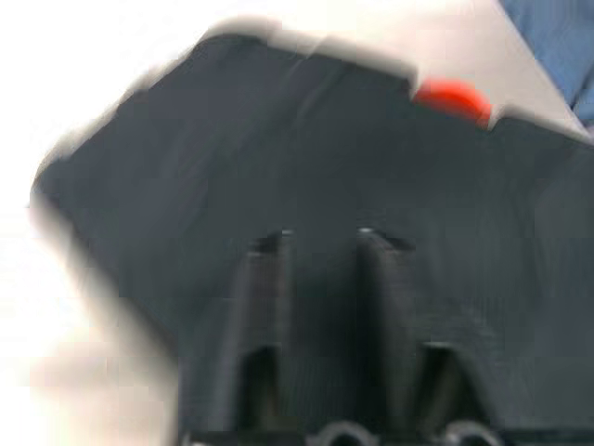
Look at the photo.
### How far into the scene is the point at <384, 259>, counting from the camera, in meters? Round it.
It's about 0.07 m away.

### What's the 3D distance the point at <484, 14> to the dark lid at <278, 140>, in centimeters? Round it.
Around 20 cm, point to point.

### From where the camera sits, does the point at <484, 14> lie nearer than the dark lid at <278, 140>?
no

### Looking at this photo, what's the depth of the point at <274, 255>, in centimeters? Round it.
7 cm from the camera.

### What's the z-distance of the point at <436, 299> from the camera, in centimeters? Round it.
Its depth is about 7 cm.

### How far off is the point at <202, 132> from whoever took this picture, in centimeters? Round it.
Close to 15 cm.

